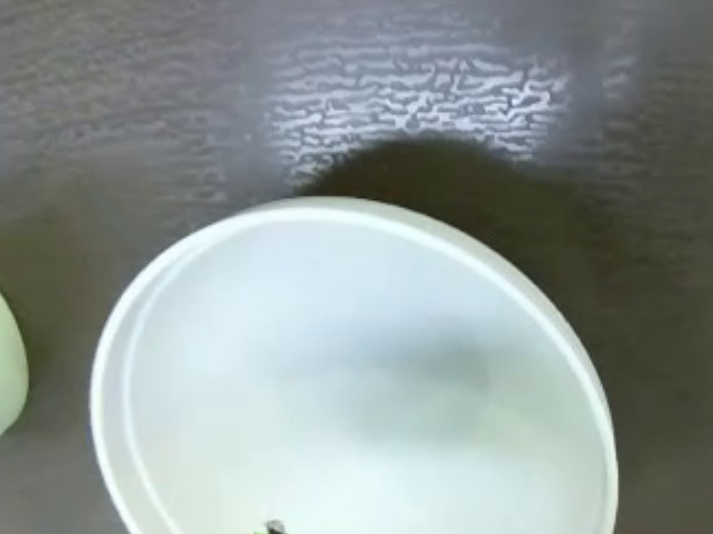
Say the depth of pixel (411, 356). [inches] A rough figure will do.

8in

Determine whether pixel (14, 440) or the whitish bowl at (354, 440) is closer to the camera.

The whitish bowl at (354, 440)

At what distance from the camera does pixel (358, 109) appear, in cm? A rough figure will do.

19cm

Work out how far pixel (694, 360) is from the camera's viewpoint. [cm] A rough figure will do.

18cm

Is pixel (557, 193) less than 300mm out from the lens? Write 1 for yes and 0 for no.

1

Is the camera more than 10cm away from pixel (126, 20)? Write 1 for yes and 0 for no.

1

